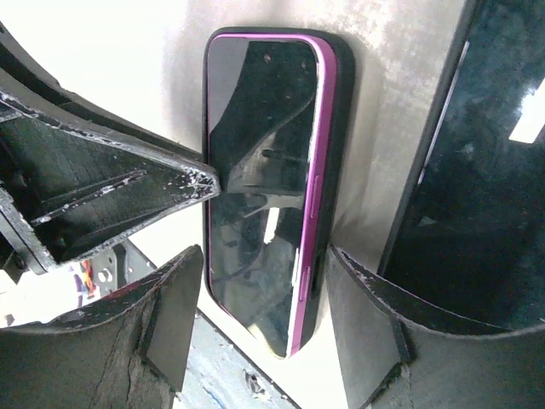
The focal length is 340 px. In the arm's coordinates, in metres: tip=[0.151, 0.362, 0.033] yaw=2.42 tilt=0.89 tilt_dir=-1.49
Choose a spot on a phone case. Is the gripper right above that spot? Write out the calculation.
Phone case: pixel (309, 300)
Spot straight below the gripper: (270, 249)
Offset right in the picture ≈ 0.018 m
Offset up in the picture ≈ -0.022 m
Picture right, in the arm's axes = (cos(yaw), sin(yaw)) = (cos(2.42), sin(2.42)) = (-0.751, 0.661)
Picture up, in the arm's axes = (-sin(yaw), cos(yaw)) = (-0.661, -0.751)
Move = offset right × picture right + offset up × picture up = 0.018 × (-0.751, 0.661) + (-0.022) × (-0.661, -0.751) = (0.001, 0.028) m
New position = tip + move = (0.151, 0.362) + (0.001, 0.028) = (0.152, 0.390) m
Distance to move = √(0.001² + 0.028²) = 0.028 m
Lined up (within 0.02 m)? 0.028 ≥ 0.02, so no
